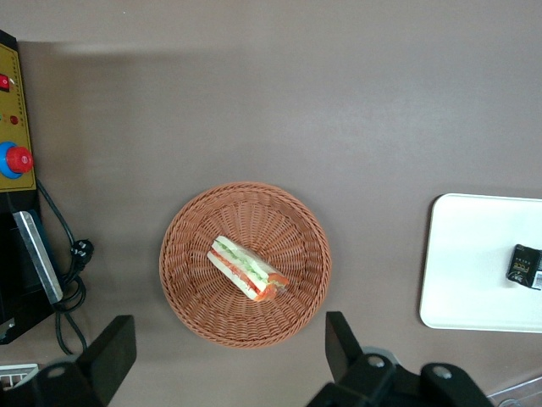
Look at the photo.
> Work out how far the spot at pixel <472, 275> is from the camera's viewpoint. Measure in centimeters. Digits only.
63.6
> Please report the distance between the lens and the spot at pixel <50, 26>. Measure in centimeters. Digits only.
55.7
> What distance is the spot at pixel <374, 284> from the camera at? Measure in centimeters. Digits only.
63.3
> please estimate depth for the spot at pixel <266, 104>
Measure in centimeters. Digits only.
58.6
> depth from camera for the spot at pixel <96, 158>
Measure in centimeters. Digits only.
58.5
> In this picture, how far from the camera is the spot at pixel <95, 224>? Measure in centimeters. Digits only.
59.8
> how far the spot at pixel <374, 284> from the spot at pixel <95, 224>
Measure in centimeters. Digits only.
53.6
